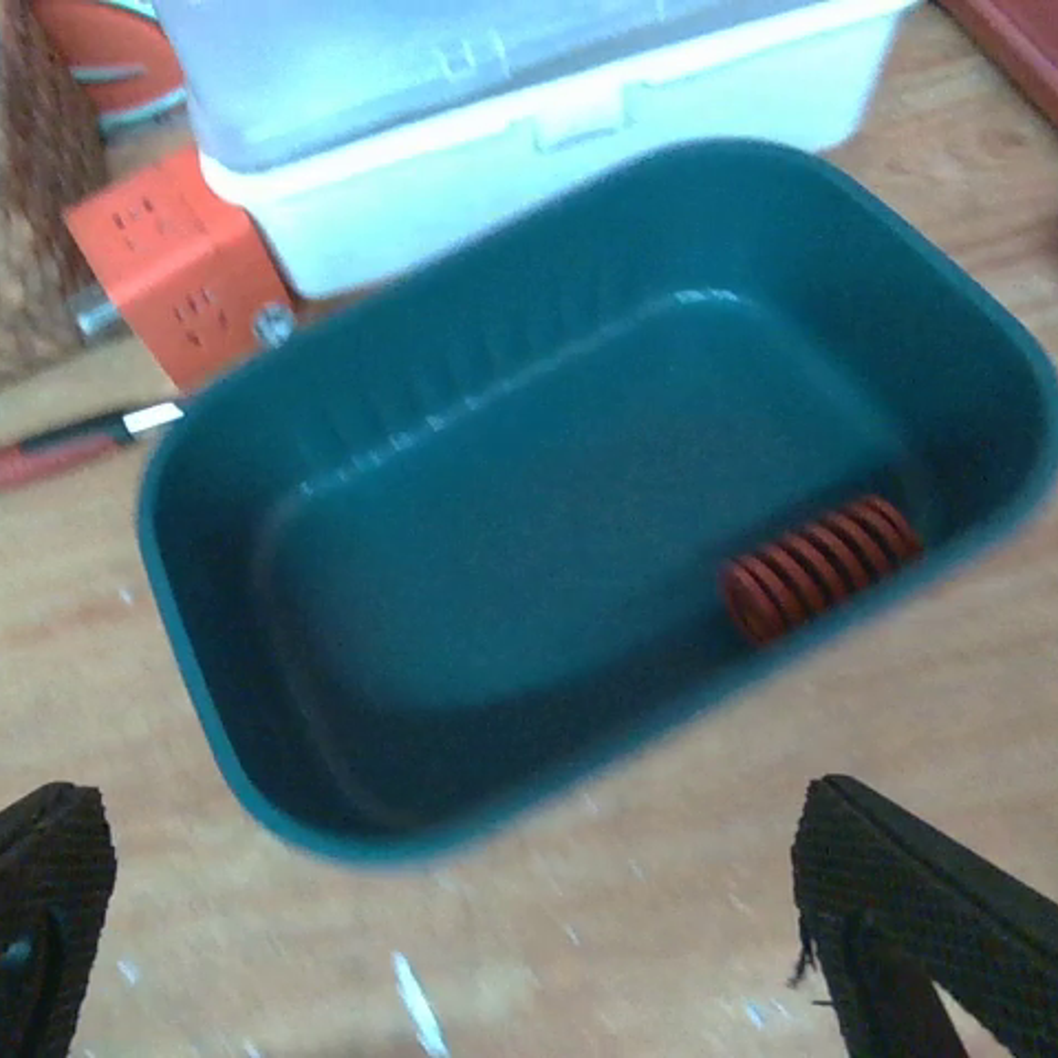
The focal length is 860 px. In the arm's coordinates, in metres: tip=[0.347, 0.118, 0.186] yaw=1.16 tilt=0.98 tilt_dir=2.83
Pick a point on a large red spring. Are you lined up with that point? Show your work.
Large red spring: pixel (821, 563)
Going straight down, the gripper lands at: (553, 924)
Error right in the picture ≈ 0.084 m
Error up in the picture ≈ 0.093 m
Picture right, in the arm's axes = (cos(yaw), sin(yaw)) = (cos(1.16), sin(1.16)) = (0.399, 0.917)
Picture up, in the arm's axes = (-sin(yaw), cos(yaw)) = (-0.917, 0.399)
Move = error right × picture right + error up × picture up = 0.084 × (0.399, 0.917) + 0.093 × (-0.917, 0.399) = (-0.052, 0.114) m
Goal = tip + move = (0.347, 0.118) + (-0.052, 0.114) = (0.295, 0.232) m
Length of the move = √((-0.052)² + 0.114²) = 0.125 m
Lined up (within 0.02 m)? 0.125 ≥ 0.02, so no
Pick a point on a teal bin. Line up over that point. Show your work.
Teal bin: pixel (439, 534)
Going straight down, the gripper lands at: (553, 924)
Error right in the picture ≈ -0.033 m
Error up in the picture ≈ 0.126 m
Picture right, in the arm's axes = (cos(yaw), sin(yaw)) = (cos(1.16), sin(1.16)) = (0.399, 0.917)
Picture up, in the arm's axes = (-sin(yaw), cos(yaw)) = (-0.917, 0.399)
Move = error right × picture right + error up × picture up = -0.033 × (0.399, 0.917) + 0.126 × (-0.917, 0.399) = (-0.129, 0.020) m
Goal = tip + move = (0.347, 0.118) + (-0.129, 0.020) = (0.218, 0.138) m
Length of the move = √((-0.129)² + 0.020²) = 0.131 m
Already lined up (within 0.02 m)? 0.131 ≥ 0.02, so no
